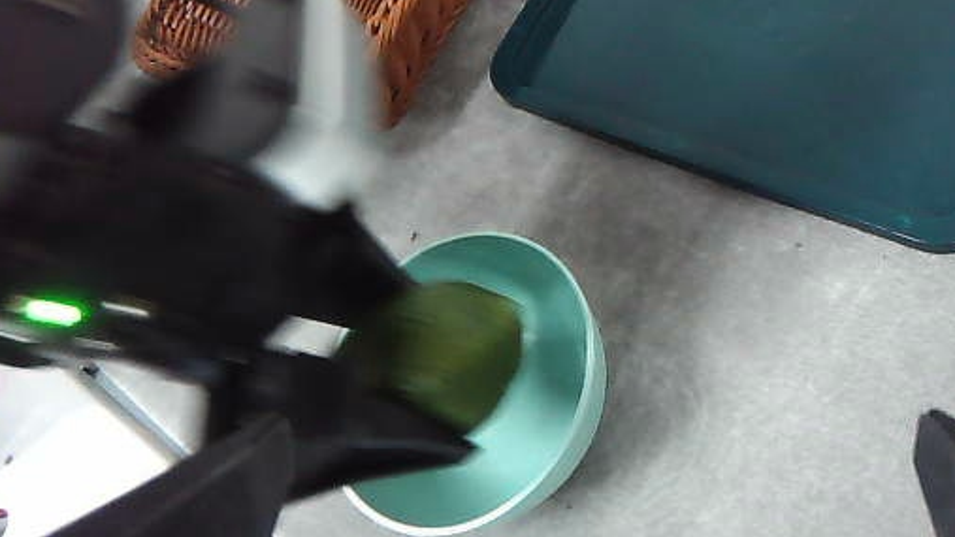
gripper-frame up/down to the dark teal tray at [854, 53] (centimeters; count down as positive): -1
the teal bowl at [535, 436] lateral offset from jaws (centimeters; count left as positive): 3
left/right shift for the wicker basket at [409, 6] (centimeters; use signs: + is left): 10
fingers to the teal bowl forward along the gripper's axis (centimeters): 19
